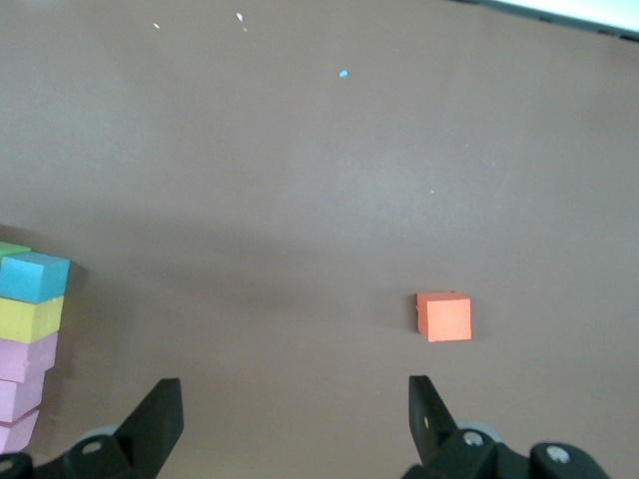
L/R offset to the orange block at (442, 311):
Right by 18.3 centimetres
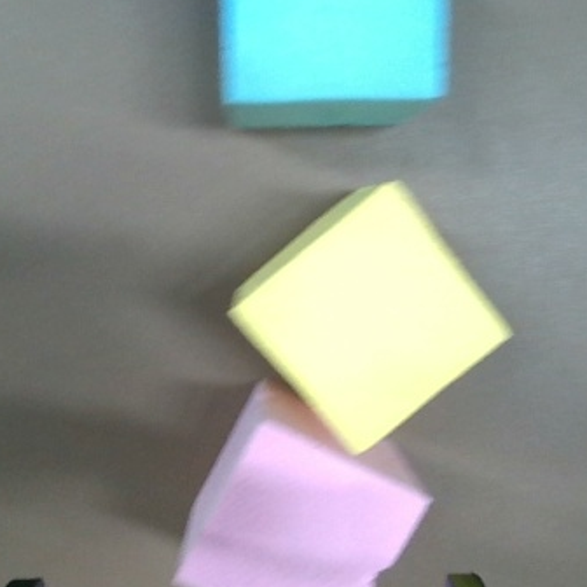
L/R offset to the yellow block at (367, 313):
Right by 3.3 centimetres
